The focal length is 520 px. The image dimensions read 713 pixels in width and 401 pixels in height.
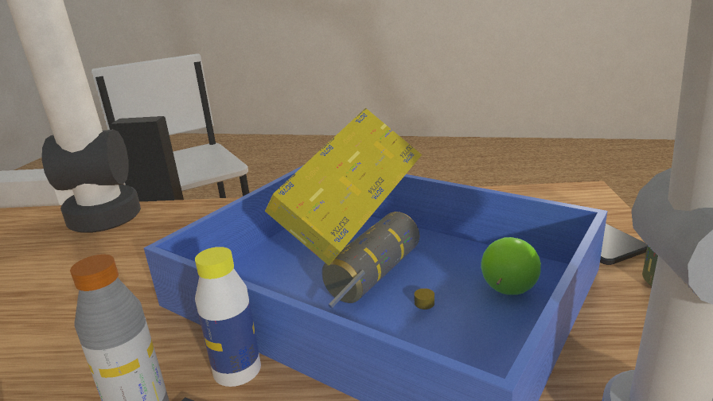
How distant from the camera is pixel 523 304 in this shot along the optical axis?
0.540m

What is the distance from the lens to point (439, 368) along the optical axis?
372mm

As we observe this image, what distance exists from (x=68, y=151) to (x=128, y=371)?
451 millimetres

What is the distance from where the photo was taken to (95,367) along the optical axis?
1.302 ft

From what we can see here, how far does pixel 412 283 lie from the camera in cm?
58.8

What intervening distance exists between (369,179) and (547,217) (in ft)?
0.687

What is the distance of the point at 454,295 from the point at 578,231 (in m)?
0.159

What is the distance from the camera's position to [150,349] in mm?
419

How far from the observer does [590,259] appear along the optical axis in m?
0.526

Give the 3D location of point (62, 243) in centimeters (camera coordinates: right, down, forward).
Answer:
(-42.0, 6.1, 74.3)

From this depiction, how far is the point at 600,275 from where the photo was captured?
58.3 cm

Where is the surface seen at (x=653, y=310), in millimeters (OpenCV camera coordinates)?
(192, 71, 336)

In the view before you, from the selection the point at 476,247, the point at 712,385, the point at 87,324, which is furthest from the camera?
the point at 476,247

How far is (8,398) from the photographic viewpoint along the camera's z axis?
1.544ft

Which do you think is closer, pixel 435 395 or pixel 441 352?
pixel 435 395

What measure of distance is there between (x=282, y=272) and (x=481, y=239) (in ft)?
0.825

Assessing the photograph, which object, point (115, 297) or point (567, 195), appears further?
point (567, 195)
